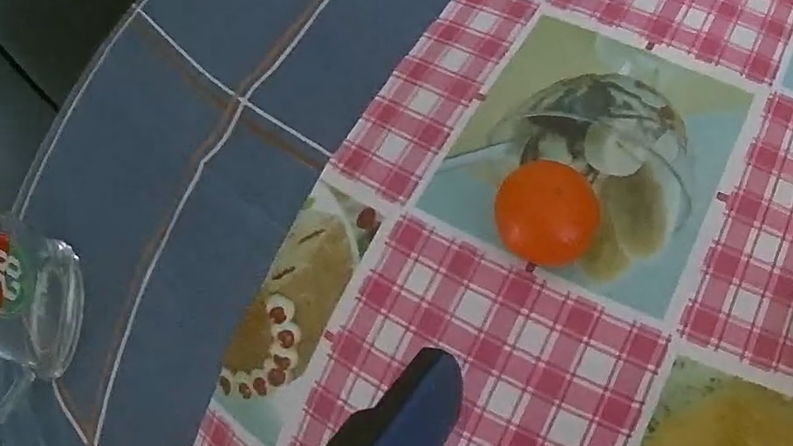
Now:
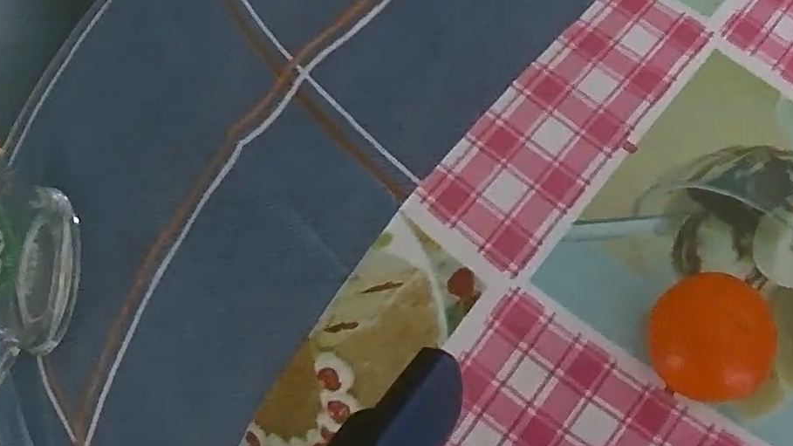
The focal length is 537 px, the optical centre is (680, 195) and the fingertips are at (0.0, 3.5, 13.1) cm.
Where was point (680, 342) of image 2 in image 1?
[516, 216]
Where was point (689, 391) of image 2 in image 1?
[534, 257]
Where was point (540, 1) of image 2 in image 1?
[408, 12]
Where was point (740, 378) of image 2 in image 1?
[569, 235]
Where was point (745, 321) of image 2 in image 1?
[560, 185]
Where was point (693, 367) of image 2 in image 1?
[529, 233]
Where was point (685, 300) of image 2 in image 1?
[515, 183]
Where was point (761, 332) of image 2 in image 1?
[576, 192]
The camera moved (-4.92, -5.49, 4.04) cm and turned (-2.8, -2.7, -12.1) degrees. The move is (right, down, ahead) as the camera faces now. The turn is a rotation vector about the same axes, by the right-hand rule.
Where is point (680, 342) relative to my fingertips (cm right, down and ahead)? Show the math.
In image 1: (516, 216)
Lens distortion: small
Without the rotation = (516, 216) rotated by (2.8, 2.7, 12.1) degrees = (545, 158)
Disparity in y = 158 - 342 = -184 px
Pixels from centre = 158 - 195 = -37 px
Depth = (focal length × move down - pixels from centre × move ahead) / disparity = (537 × (-5.49) - (-37) × 4.04) / (-184) = (-2948.13 - (-149.48)) / (-184) = -2798.65 / (-184) = 15.2 cm
Right of the camera = (x - centre x) × depth / focal length = (680 - 680) × 15.2 / 537 = 0.0 cm
Down from the camera = (y - centre y) × depth / focal length = (342 - 195) × 15.2 / 537 = 4.2 cm
From the fingertips = (right, down, depth) - fingertips = (0.0, 4.2, 15.2) - (0.0, 3.5, 13.1) = (0.0, 0.7, 2.1) cm
Between the fingers? no
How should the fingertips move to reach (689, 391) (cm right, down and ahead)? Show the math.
In image 1: (534, 257)
Lens distortion: small
Without the rotation = (534, 257) rotated by (2.8, 2.7, 12.1) degrees = (554, 201)
Disparity in y = 201 - 391 = -190 px
Pixels from centre = 201 - 195 = 6 px
Depth = (focal length × move down - pixels from centre × move ahead) / disparity = (537 × (-5.49) - 6 × 4.04) / (-190) = (-2948.13 - 24.24) / (-190) = -2972.37 / (-190) = 15.6 cm
Right of the camera ≈ 0.3 cm
Down from the camera ≈ 6.0 cm
From the fingertips = (right, down, depth) - fingertips = (0.3, 6.0, 15.6) - (0.0, 3.5, 13.1) = (0.3, 2.5, 2.5) cm
Between the fingers? no
